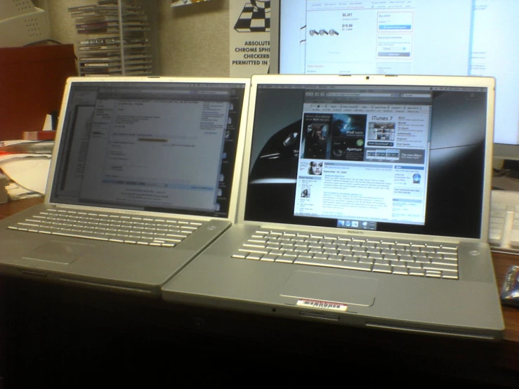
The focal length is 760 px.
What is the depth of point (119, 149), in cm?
110.7
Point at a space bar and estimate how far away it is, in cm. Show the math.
Pixel: (334, 264)
Edge pixels: (294, 260), (371, 267)
Size in the image = √((371 − 294)² + (267 − 260)²) = 77 px
Actual size ≈ 9.2 cm
Distance = focal length × actual size / size in the image = 760 × 9.2 / 77 = 90.8 cm
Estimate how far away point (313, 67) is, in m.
1.247
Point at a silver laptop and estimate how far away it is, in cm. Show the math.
Pixel: (362, 207)
Edge pixels: (162, 288), (491, 165)
Size in the image = √((491 − 162)² + (288 − 165)²) = 351 px
Actual size ≈ 45.2 cm
Distance = focal length × actual size / size in the image = 760 × 45.2 / 351 = 97.9 cm
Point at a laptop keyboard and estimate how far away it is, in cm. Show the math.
Pixel: (352, 253)
Edge pixels: (243, 244), (456, 263)
Size in the image = √((456 − 243)² + (263 − 244)²) = 214 px
Actual size ≈ 26.2 cm
Distance = focal length × actual size / size in the image = 760 × 26.2 / 214 = 93.0 cm
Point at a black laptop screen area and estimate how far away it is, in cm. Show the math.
Pixel: (369, 159)
Edge pixels: (251, 154), (483, 163)
Size in the image = √((483 − 251)² + (163 − 154)²) = 232 px
Actual size ≈ 30.6 cm
Distance = focal length × actual size / size in the image = 760 × 30.6 / 232 = 100.2 cm
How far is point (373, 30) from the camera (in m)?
1.188
